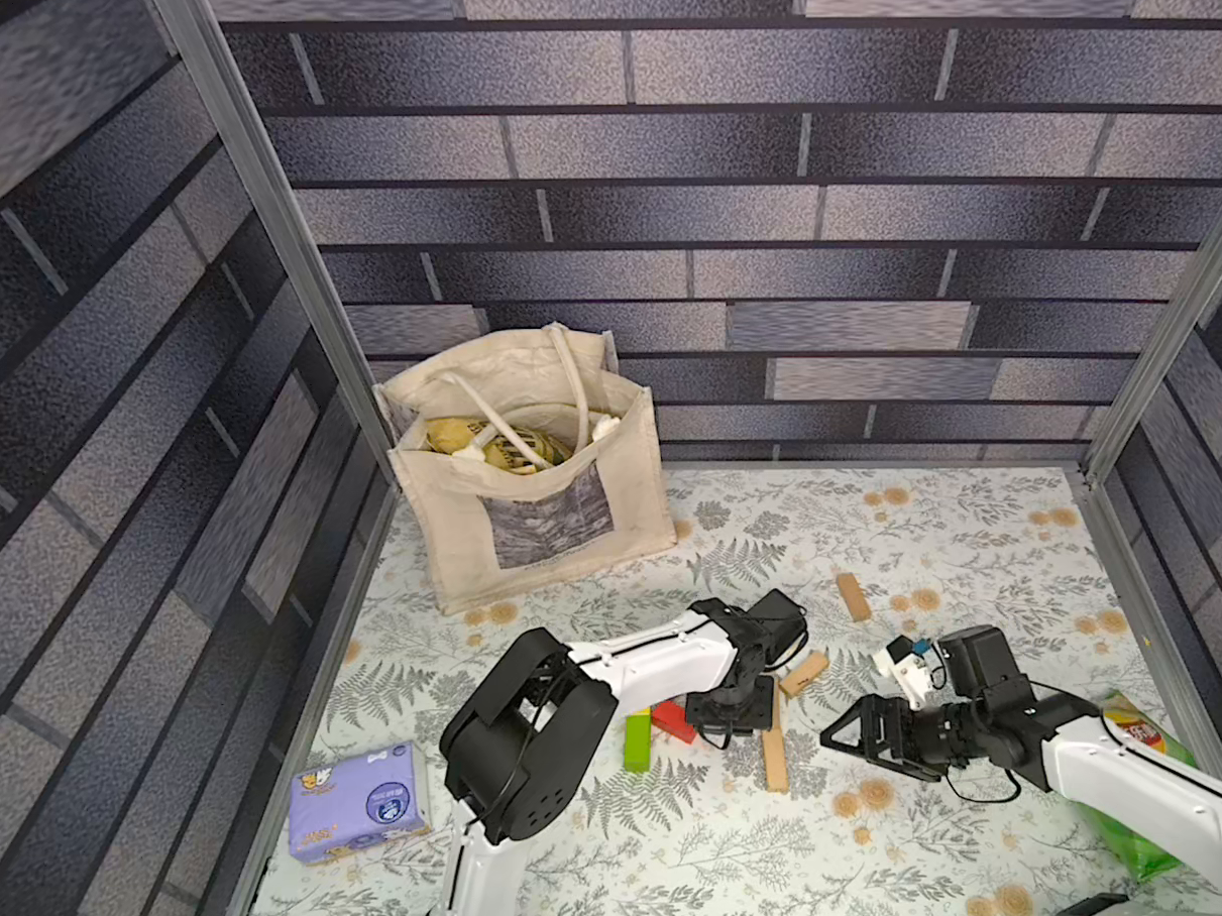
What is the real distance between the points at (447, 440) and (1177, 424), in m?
1.025
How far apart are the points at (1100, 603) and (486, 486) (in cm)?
87.0
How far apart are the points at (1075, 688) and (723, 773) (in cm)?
48.6
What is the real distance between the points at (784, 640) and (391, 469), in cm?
49.2
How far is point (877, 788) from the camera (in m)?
0.894
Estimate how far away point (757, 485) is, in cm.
121.5
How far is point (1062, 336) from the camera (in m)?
1.087
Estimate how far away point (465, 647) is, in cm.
102.0
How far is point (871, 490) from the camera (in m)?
1.205
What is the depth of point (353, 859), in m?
0.839
